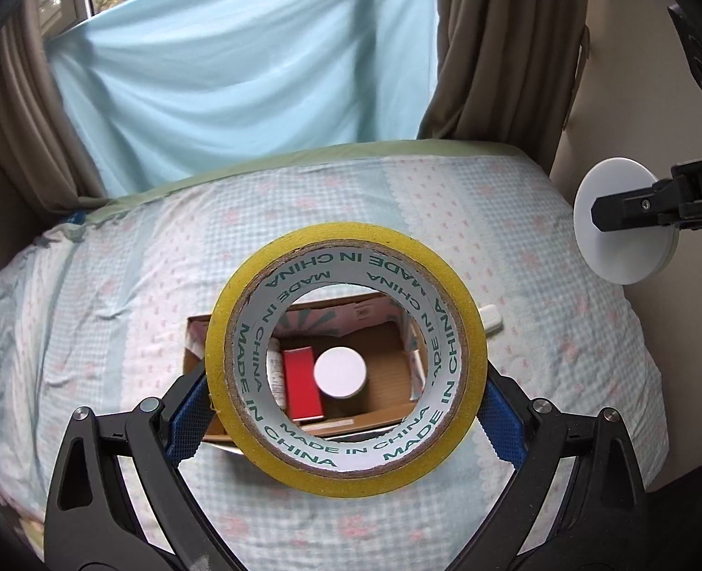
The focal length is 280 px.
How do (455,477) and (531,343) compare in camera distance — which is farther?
(531,343)

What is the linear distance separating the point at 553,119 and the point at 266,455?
103.3 cm

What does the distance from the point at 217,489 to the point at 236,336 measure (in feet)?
1.318

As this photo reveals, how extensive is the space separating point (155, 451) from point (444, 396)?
92mm

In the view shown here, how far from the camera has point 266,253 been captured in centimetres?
9.5

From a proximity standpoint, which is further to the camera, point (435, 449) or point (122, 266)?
point (122, 266)

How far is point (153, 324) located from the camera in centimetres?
45.0

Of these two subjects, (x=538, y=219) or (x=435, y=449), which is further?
(x=538, y=219)

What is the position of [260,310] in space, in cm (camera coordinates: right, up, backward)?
(-3.3, -0.9, -9.9)

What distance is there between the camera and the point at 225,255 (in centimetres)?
52.8

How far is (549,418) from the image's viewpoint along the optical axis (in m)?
0.062

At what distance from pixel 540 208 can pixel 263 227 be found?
655mm

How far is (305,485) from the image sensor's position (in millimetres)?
73

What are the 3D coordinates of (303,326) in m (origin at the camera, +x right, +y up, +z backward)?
(-0.069, -0.059, -0.403)

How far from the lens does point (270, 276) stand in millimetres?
94

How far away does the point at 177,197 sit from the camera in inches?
24.50

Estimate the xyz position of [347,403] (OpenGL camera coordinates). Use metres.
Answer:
(-0.005, -0.172, -0.384)

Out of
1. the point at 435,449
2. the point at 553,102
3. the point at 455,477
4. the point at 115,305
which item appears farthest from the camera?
the point at 553,102

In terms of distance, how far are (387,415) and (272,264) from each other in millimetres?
288

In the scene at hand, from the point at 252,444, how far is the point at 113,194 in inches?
53.19

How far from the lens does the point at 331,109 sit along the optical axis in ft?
2.615

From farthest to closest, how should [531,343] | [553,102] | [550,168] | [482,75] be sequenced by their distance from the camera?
[550,168] → [553,102] → [482,75] → [531,343]

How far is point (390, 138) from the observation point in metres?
0.925
